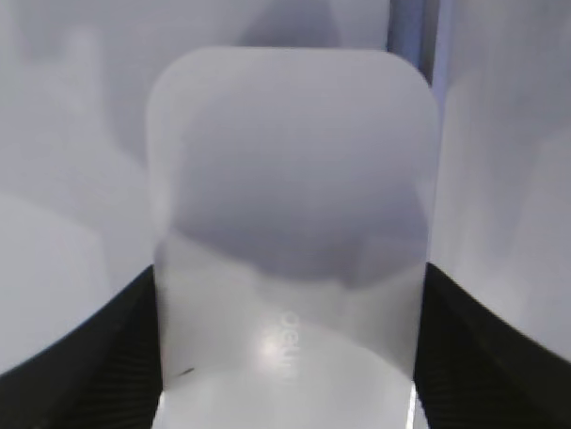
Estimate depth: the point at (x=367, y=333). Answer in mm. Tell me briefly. The point at (x=367, y=333) appears at a camera distance of 108 mm.
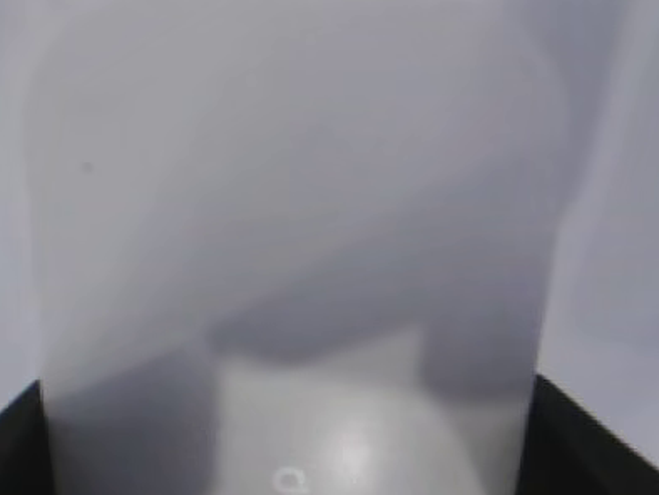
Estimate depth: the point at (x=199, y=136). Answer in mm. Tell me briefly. The point at (x=199, y=136) appears at a camera distance of 93 mm.
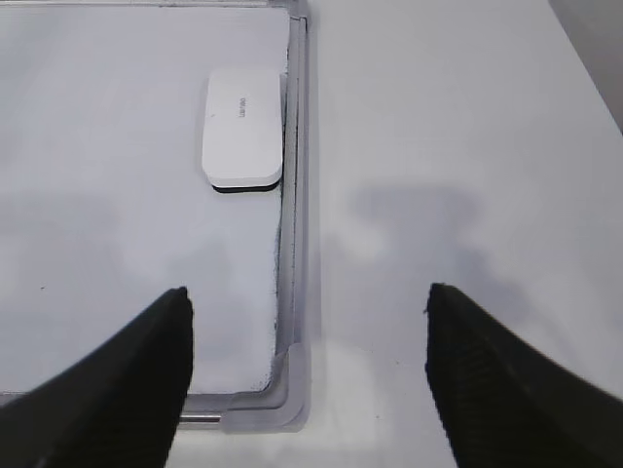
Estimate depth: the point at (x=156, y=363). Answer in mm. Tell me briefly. The point at (x=156, y=363) appears at a camera distance of 94 mm.
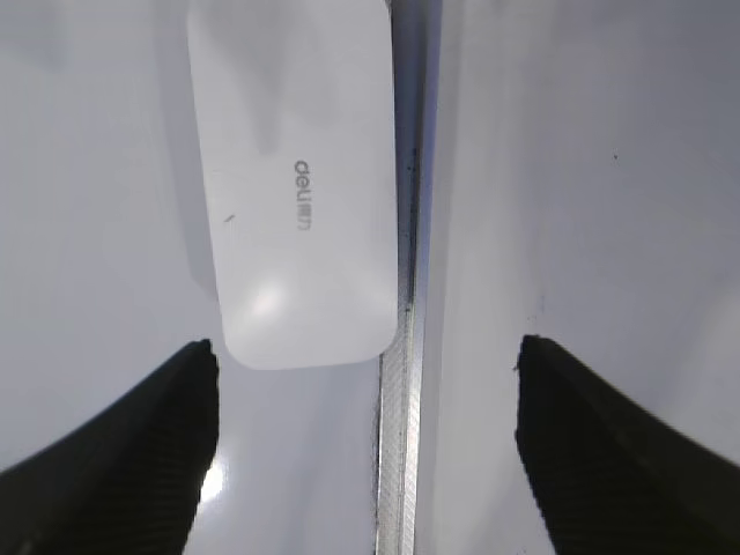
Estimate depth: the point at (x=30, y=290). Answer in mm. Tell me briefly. The point at (x=30, y=290) appears at a camera distance of 206 mm.
